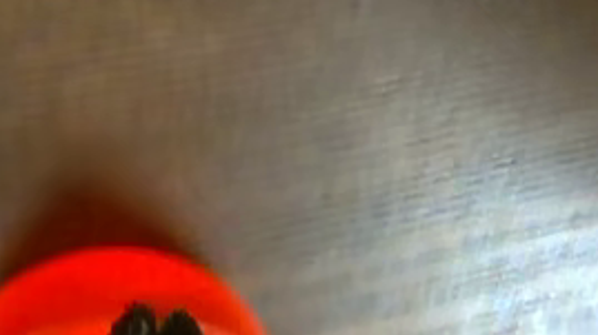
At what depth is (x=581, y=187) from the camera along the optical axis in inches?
5.70

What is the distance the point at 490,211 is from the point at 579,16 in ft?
0.124

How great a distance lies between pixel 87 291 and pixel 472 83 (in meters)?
0.074

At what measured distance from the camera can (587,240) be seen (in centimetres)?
15.0

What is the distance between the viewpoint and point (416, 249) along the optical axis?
0.140 metres

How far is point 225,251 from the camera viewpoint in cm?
12.9

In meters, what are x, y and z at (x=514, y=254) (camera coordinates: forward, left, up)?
(0.146, -0.039, -0.016)

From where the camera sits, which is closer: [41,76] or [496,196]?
[41,76]

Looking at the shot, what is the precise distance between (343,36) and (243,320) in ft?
0.168

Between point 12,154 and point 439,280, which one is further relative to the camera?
point 439,280

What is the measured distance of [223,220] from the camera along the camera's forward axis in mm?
127

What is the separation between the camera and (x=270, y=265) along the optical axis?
133 mm

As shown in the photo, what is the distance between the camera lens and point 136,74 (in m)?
0.113

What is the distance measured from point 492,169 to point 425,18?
0.032m

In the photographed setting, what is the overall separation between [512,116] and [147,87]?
0.212 feet

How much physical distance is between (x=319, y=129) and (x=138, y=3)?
3.8 centimetres

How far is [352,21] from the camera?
0.120m

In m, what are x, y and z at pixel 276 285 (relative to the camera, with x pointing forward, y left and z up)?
(0.135, 0.005, -0.021)

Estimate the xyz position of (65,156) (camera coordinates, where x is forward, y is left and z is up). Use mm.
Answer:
(115, 38, 2)

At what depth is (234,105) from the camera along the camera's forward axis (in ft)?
0.393

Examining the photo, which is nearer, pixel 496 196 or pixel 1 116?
pixel 1 116
